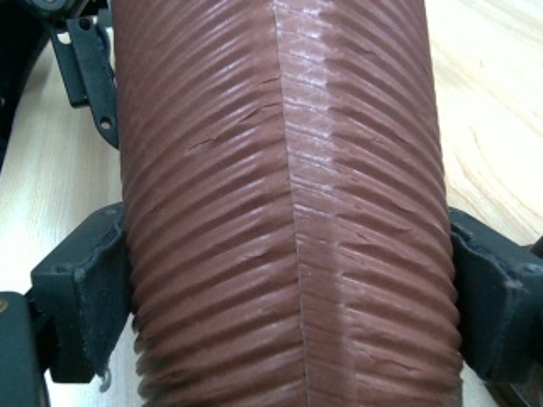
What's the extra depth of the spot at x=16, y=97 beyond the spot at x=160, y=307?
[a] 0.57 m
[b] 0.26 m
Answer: b
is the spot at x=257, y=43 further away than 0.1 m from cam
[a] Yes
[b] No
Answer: b
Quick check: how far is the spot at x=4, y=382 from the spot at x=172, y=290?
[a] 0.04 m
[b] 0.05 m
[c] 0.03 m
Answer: c
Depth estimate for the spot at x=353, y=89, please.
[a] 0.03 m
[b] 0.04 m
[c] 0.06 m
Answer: c
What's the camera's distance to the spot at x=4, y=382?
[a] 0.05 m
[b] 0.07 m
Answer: a
